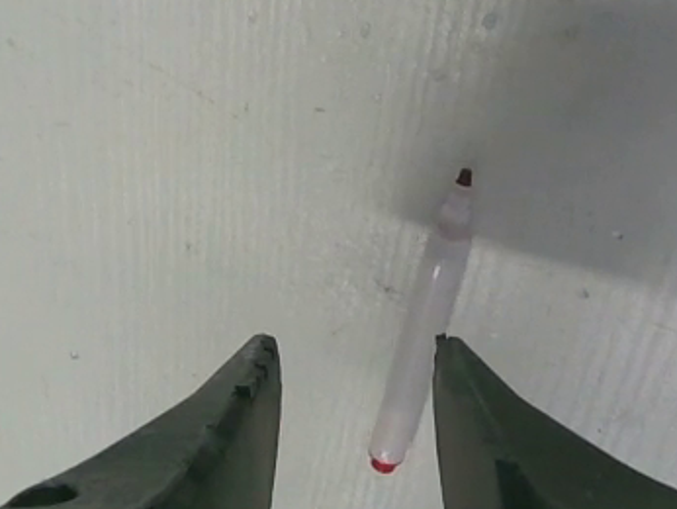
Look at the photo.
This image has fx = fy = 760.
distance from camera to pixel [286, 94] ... 179 mm
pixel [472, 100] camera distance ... 163 mm
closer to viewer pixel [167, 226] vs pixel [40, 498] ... pixel [40, 498]
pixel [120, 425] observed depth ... 244 mm
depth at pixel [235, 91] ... 183 mm
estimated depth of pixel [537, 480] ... 78 mm
